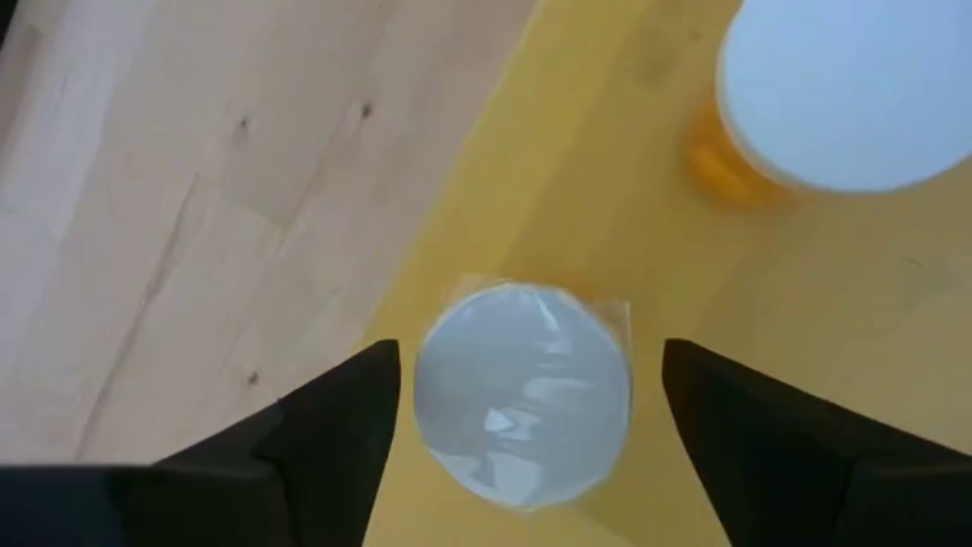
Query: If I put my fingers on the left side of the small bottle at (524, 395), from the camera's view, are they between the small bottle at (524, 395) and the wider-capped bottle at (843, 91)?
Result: no
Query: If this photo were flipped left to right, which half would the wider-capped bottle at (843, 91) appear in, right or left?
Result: left
